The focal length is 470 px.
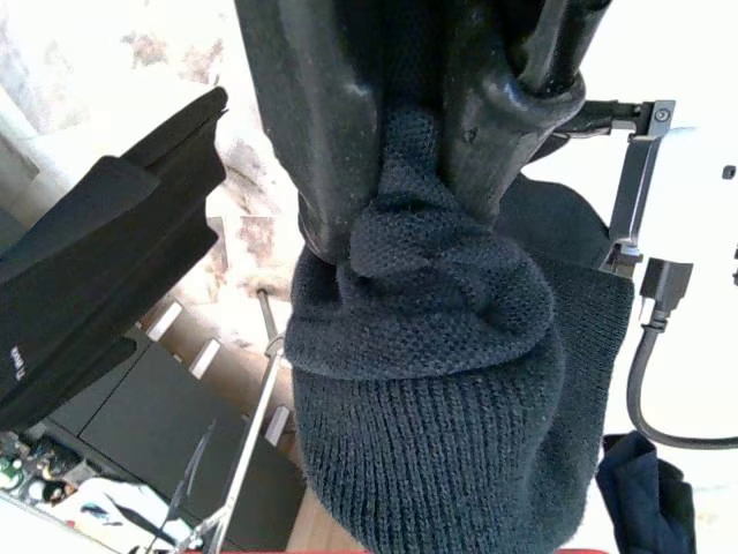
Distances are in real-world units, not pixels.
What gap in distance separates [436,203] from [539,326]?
0.024 meters

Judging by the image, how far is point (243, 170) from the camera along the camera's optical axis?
113.0 centimetres

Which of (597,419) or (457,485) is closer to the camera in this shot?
(457,485)

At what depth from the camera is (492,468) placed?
2.70 inches

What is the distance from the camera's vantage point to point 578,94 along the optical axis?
0.206 feet

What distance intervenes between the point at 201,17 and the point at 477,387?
104.2cm

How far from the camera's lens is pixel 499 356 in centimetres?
6.5

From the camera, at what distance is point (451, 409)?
0.210 feet

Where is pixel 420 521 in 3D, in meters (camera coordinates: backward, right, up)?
(-0.069, 0.007, -0.037)

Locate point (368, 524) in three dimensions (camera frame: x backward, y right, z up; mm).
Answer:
(-72, 0, -39)

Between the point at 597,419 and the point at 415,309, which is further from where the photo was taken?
the point at 597,419

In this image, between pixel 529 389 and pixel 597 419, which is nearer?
pixel 529 389

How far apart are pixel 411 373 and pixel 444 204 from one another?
0.92 inches

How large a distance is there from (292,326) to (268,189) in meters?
1.078

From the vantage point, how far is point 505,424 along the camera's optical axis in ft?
0.217

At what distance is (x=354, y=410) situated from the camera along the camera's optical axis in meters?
0.071

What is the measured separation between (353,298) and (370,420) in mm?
18

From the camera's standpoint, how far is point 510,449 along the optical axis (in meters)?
0.069

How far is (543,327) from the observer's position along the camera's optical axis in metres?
0.069

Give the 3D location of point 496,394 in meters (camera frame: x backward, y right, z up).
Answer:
(-0.065, 0.018, -0.018)
